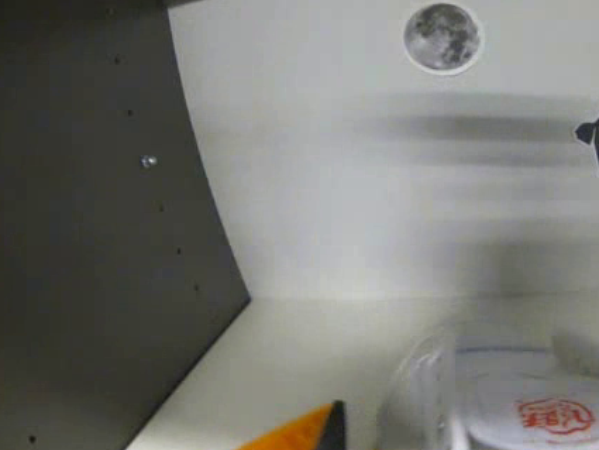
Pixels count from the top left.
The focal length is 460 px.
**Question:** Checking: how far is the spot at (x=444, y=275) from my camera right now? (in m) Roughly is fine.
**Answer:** The depth is 0.28 metres.

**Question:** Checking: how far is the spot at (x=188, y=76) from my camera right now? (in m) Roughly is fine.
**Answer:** The depth is 0.25 metres.

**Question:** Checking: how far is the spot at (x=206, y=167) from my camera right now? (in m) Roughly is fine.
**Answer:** The depth is 0.29 metres.

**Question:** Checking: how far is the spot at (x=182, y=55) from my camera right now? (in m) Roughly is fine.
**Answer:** The depth is 0.25 metres.

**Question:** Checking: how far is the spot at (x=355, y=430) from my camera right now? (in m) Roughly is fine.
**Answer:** The depth is 0.20 metres.

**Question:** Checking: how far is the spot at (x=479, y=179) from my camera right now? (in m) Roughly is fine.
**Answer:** The depth is 0.24 metres.

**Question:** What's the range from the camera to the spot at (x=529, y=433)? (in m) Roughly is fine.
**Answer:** Roughly 0.09 metres from the viewpoint.

